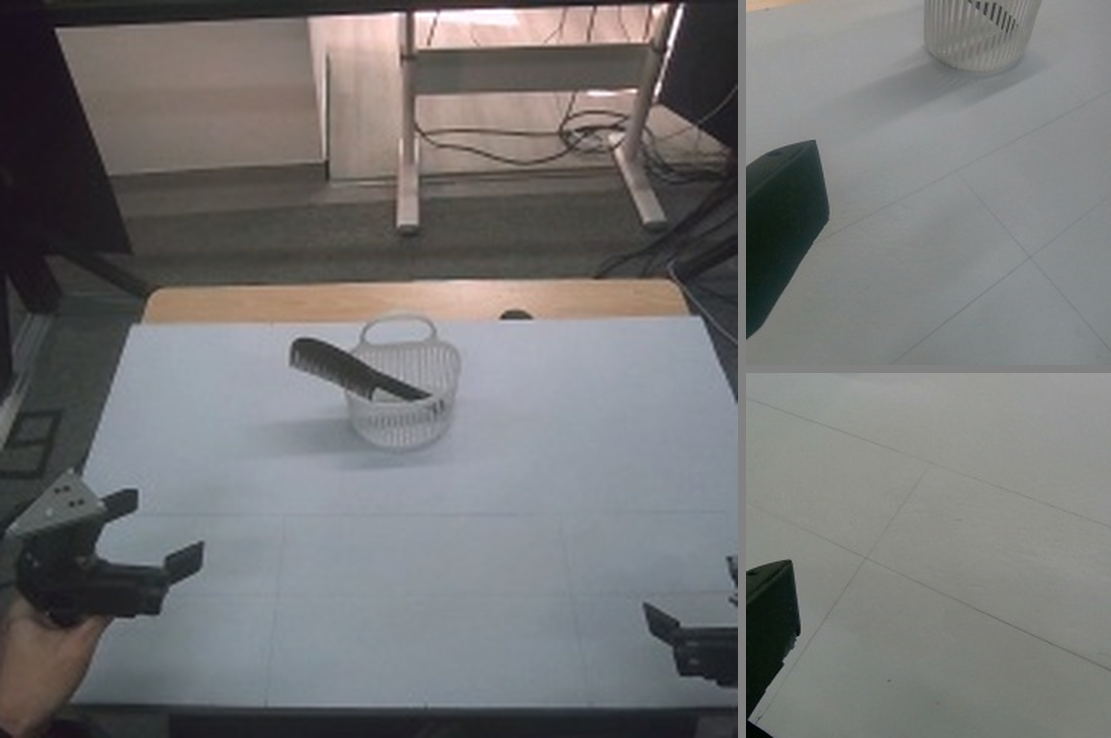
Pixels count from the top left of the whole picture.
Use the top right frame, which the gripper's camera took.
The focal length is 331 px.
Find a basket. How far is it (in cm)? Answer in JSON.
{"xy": [982, 37], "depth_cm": 31.8}
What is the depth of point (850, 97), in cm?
30.9
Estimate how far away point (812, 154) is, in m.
0.080
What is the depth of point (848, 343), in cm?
19.2
